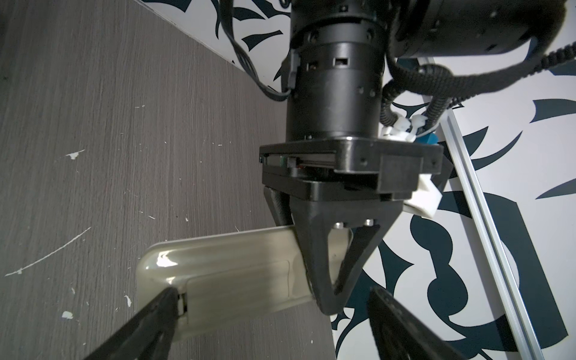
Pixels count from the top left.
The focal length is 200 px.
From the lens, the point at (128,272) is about 0.294 m away.
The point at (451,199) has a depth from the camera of 0.496 m.
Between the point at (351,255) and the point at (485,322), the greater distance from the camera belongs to the point at (485,322).
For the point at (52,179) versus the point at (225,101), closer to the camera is the point at (52,179).
